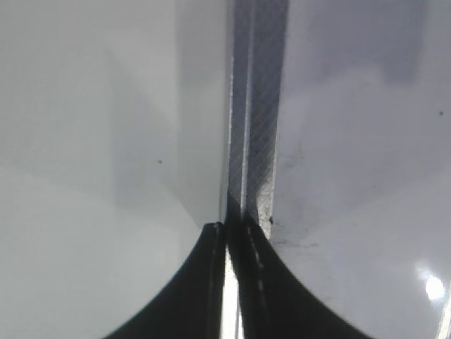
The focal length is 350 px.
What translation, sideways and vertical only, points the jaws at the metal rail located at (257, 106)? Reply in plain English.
Slide 0.007 m right and 0.052 m up.
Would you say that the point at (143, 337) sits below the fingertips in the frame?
Yes.
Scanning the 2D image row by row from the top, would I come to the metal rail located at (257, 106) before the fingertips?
Yes.
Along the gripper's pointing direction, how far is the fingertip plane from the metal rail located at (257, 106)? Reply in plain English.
About 0.009 m, forward only.
